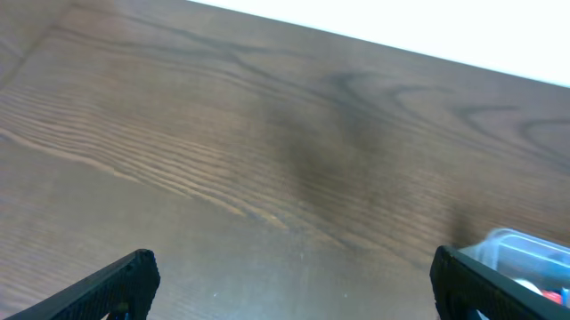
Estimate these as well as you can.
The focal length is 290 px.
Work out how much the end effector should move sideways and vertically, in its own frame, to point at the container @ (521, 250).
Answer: Right 30.0 cm / down 19.2 cm
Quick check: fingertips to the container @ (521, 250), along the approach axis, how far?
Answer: 20.8 cm
